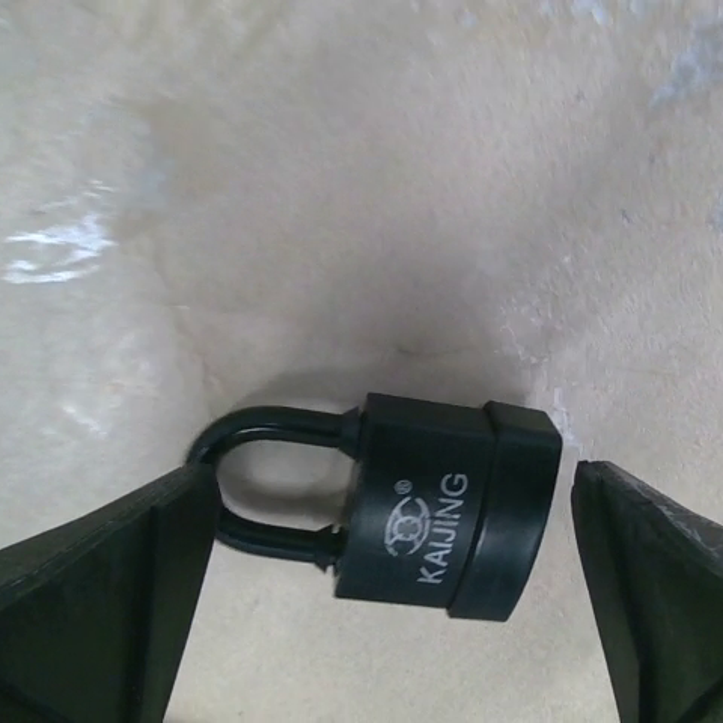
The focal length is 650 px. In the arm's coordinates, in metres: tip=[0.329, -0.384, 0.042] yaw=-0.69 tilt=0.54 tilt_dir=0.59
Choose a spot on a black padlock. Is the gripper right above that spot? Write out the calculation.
Black padlock: at (433, 543)
Where the gripper would land: (396, 471)
Gap right in the image: about 0.009 m
Gap up in the image: about -0.020 m
Image right, in the arm's axes = (cos(yaw), sin(yaw)) = (cos(-0.69), sin(-0.69)) = (0.771, -0.637)
Image up, in the arm's axes = (-sin(yaw), cos(yaw)) = (0.637, 0.771)
Move = gap right * image right + gap up * image up = 0.009 * (0.771, -0.637) + (-0.020) * (0.637, 0.771) = (-0.006, -0.021) m
Target = tip + move = (0.329, -0.384) + (-0.006, -0.021) = (0.323, -0.405) m
Distance to move = sqrt((-0.006)^2 + (-0.021)^2) = 0.022 m
Lined up (within 0.02 m)? 0.022 >= 0.02, so no
